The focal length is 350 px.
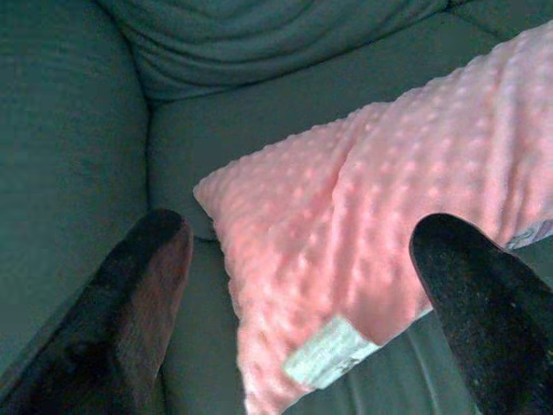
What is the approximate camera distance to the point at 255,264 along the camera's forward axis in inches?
10.10

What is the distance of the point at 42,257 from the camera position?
26.6 cm

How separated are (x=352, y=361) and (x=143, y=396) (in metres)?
0.18

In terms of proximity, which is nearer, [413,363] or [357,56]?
[413,363]

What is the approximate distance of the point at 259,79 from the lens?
0.49 meters

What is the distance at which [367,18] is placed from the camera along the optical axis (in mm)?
491

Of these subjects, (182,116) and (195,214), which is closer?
(195,214)

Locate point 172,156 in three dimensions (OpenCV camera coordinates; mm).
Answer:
(-138, -66, 451)

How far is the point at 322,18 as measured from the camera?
0.47 meters

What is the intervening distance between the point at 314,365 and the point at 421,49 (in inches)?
17.96

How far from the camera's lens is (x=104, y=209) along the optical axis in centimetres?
32.4

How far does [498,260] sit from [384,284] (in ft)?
0.49

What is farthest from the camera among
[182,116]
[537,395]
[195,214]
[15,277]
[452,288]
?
[182,116]

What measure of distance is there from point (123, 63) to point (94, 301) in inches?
19.24

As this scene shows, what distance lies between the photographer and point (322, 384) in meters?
0.23

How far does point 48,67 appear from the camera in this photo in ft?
1.22

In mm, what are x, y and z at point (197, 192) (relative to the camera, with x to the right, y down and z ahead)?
(-90, -16, 382)

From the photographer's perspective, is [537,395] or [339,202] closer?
[537,395]

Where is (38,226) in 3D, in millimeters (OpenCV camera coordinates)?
(-192, 16, 276)

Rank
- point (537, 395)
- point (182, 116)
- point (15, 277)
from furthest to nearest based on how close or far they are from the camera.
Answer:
point (182, 116) > point (15, 277) > point (537, 395)

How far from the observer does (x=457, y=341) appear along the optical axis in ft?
0.26

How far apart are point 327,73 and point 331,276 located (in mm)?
352

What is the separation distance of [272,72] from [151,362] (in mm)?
471
